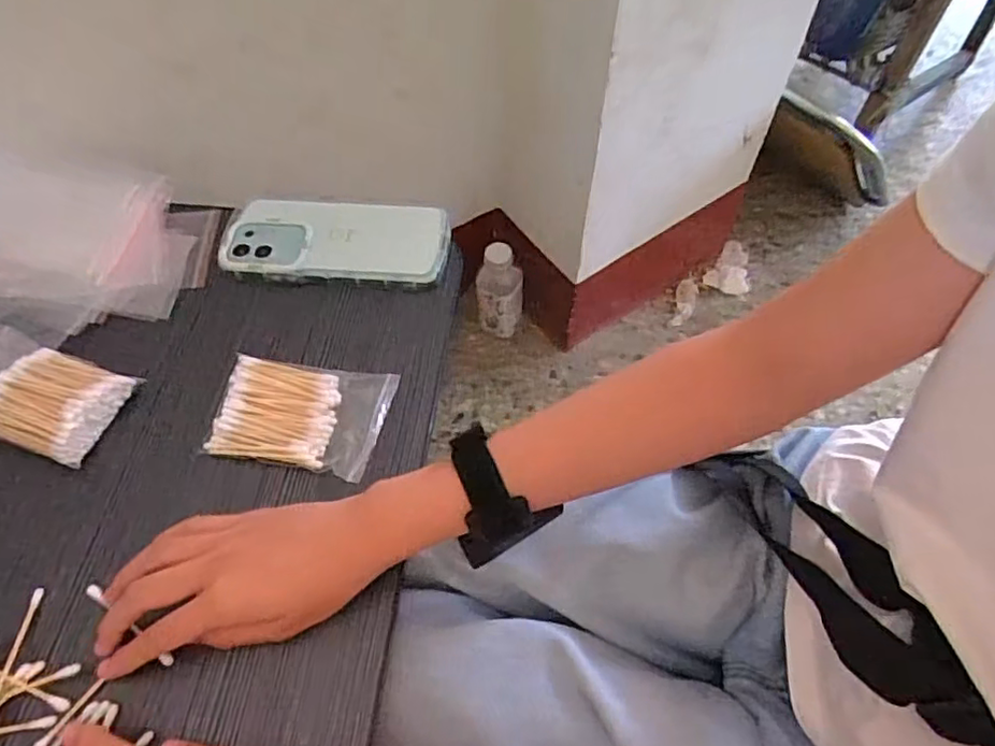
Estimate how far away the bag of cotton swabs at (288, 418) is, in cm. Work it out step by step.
Edges: (223, 399), (381, 430)
Physical size across the line of sight ~ 10.5 cm
Apparent size = sqrt((381 - 223)**2 + (430 - 399)**2) = 161 px
Focal length ~ 640 px
Distance from the camera = focal length * physical size / apparent size = 640 * 10.5 / 161 = 41.7 cm
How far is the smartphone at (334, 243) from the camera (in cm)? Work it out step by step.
Edges: (222, 235), (449, 247)
Physical size across the line of sight ~ 17.4 cm
Apparent size = sqrt((449 - 222)**2 + (247 - 235)**2) = 227 px
Distance from the camera = focal length * physical size / apparent size = 640 * 17.4 / 227 = 49.1 cm
